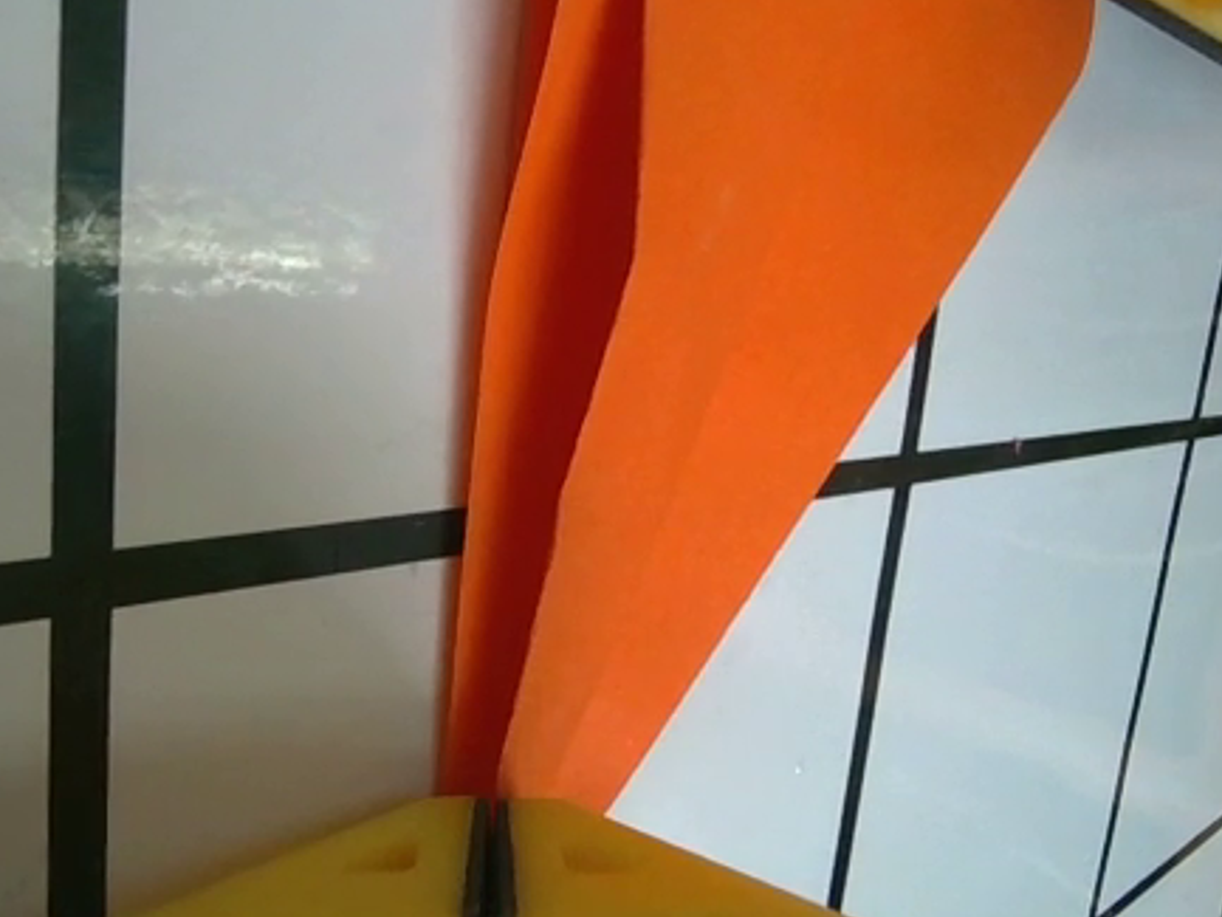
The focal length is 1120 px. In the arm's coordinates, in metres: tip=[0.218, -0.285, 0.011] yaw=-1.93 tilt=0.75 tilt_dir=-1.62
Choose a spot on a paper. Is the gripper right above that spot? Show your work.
Paper: at (763, 184)
Going straight down, the gripper lands at: (457, 827)
Gap right in the picture ≈ 0.034 m
Gap up in the picture ≈ 0.054 m
Picture right, in the arm's axes = (cos(yaw), sin(yaw)) = (cos(-1.93), sin(-1.93)) = (-0.352, -0.936)
Picture up, in the arm's axes = (-sin(yaw), cos(yaw)) = (0.936, -0.352)
Move = gap right × picture right + gap up × picture up = 0.034 × (-0.352, -0.936) + 0.054 × (0.936, -0.352) = (0.039, -0.051) m
Target = tip + move = (0.218, -0.285) + (0.039, -0.051) = (0.257, -0.336) m
Length of the move = √(0.039² + (-0.051)²) = 0.064 m
Lined up (within 0.02 m)? 0.064 ≥ 0.02, so no
